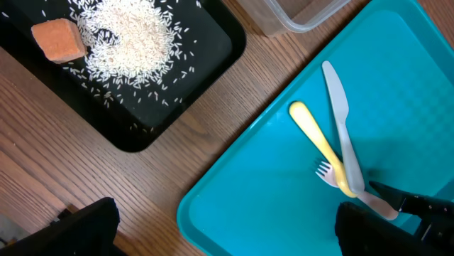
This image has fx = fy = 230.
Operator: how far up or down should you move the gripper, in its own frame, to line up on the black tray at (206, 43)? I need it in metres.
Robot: up: 0.043 metres
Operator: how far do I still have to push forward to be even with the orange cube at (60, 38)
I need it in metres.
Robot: about 0.179 metres
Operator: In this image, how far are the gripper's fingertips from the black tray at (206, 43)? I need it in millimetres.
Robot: about 224 millimetres
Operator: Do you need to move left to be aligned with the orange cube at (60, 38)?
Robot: yep
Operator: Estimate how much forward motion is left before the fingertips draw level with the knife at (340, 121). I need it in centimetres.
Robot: about 20.7 centimetres
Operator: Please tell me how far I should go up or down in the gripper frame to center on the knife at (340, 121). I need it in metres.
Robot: down: 0.052 metres
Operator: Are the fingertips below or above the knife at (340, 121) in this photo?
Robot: below
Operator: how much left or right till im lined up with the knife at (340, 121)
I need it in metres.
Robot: right: 0.150 metres
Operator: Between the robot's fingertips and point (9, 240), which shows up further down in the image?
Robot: point (9, 240)
